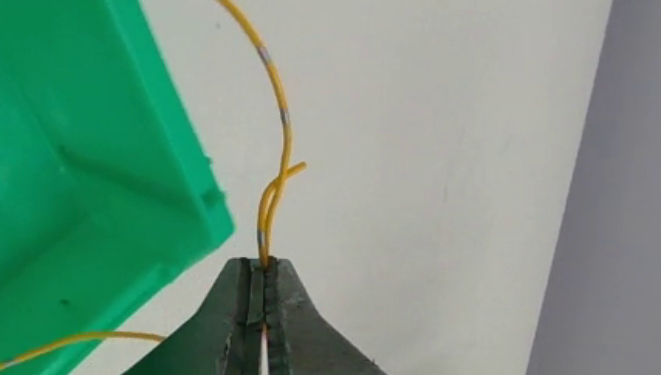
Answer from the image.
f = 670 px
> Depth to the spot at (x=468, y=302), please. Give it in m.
0.599 meters
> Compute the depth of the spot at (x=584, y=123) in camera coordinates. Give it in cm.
72.7 centimeters
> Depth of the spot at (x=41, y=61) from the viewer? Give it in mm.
192 millimeters
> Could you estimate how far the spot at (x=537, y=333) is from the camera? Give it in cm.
78.1 centimeters
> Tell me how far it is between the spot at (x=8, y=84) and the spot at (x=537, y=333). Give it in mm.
691 millimeters
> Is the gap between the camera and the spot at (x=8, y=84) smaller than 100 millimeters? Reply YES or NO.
NO
